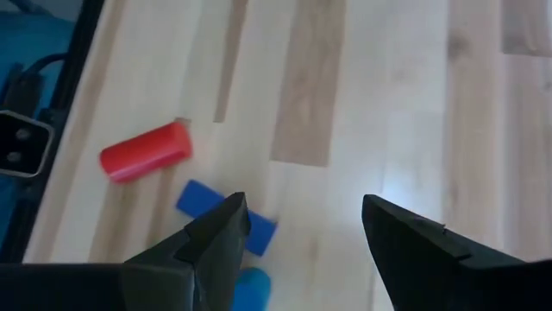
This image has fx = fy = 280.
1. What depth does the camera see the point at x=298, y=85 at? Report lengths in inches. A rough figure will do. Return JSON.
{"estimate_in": 9}
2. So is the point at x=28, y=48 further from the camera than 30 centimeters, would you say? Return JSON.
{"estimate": true}
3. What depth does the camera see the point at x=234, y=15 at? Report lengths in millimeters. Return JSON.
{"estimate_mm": 256}
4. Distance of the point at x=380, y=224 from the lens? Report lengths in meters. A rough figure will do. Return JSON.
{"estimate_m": 0.09}
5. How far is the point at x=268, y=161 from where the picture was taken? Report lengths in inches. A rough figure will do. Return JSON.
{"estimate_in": 9}
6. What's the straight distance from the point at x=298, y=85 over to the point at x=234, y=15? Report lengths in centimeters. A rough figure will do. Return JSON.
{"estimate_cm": 9}
